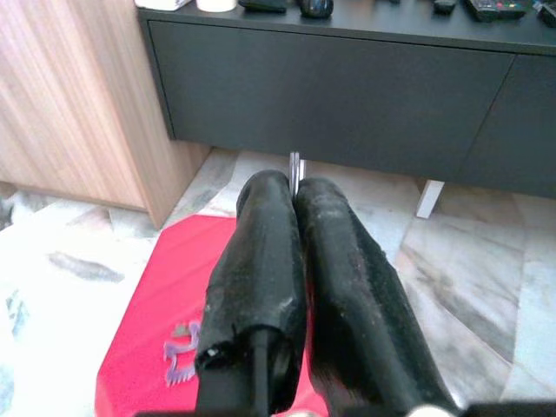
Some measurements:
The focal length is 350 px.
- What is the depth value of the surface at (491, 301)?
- Roughly 33.7 inches.
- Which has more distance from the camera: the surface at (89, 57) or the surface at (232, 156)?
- Looks like the surface at (232, 156).
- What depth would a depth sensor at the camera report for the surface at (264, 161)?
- I'd say 48.9 inches.
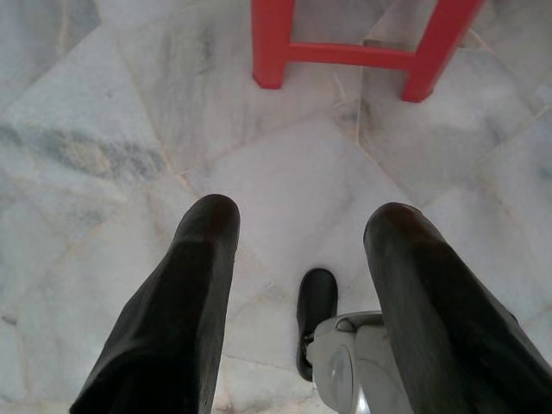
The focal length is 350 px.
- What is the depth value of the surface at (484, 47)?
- Roughly 26.1 inches.
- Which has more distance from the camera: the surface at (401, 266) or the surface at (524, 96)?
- Looks like the surface at (524, 96).
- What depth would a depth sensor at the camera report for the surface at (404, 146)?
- I'd say 25.8 inches.
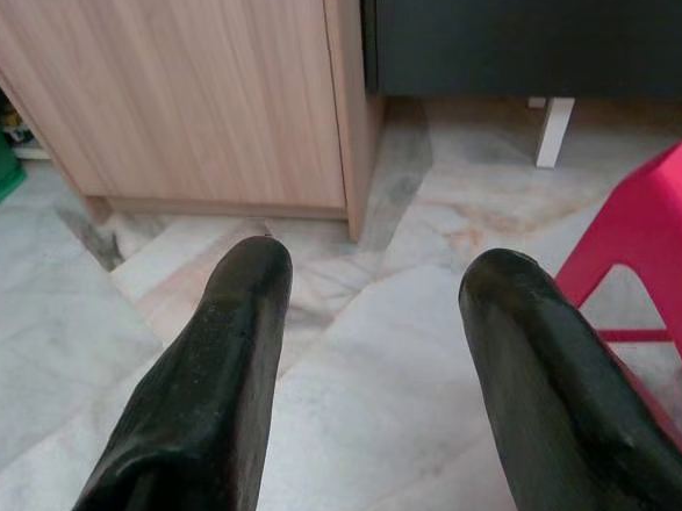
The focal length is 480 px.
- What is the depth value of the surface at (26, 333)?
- Roughly 32.1 inches.
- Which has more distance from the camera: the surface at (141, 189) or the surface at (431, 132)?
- Looks like the surface at (431, 132).
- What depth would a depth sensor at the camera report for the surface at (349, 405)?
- I'd say 26.7 inches.
